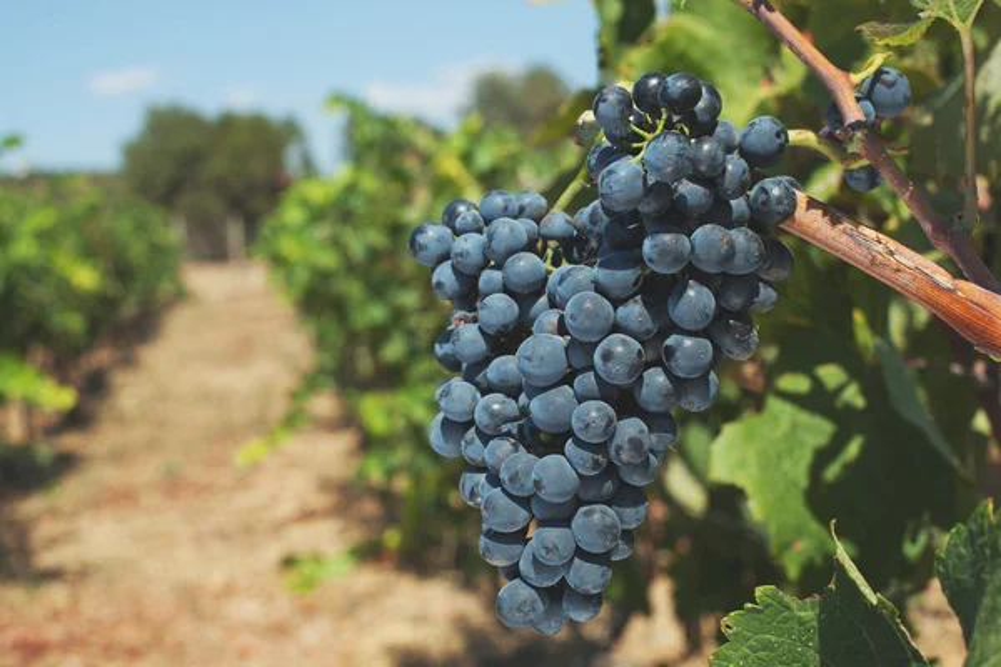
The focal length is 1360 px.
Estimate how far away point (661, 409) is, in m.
0.45
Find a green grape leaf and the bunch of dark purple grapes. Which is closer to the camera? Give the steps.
Green grape leaf: pixel (776, 476), depth ≈ 59.5 cm
Bunch of dark purple grapes: pixel (601, 334), depth ≈ 44.5 cm
Compare the depths: 44.5 < 59.5
Closer to the camera: bunch of dark purple grapes
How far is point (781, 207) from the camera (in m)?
0.44
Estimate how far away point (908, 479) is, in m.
0.58
